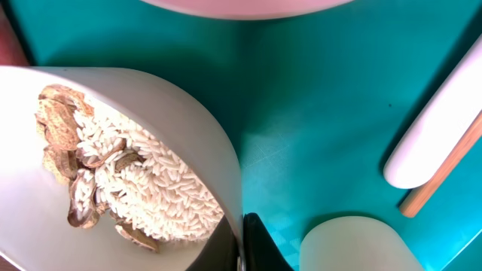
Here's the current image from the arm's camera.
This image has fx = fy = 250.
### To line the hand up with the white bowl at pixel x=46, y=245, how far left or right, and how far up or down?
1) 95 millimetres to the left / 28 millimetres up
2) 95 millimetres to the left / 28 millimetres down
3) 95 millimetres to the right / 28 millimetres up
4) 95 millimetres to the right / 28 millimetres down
2)

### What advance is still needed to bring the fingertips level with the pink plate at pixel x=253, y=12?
12 millimetres

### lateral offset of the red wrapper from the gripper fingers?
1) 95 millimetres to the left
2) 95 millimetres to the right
1)

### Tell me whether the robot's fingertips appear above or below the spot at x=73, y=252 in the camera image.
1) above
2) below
1)

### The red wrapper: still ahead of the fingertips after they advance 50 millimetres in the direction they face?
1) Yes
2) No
2)

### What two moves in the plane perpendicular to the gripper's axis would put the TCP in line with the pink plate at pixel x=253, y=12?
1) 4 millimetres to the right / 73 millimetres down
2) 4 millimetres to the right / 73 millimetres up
2)

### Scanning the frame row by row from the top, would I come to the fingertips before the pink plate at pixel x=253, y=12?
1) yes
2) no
2)

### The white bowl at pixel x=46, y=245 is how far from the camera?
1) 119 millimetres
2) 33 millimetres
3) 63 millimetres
1)

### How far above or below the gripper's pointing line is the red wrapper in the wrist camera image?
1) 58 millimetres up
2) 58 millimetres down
1)

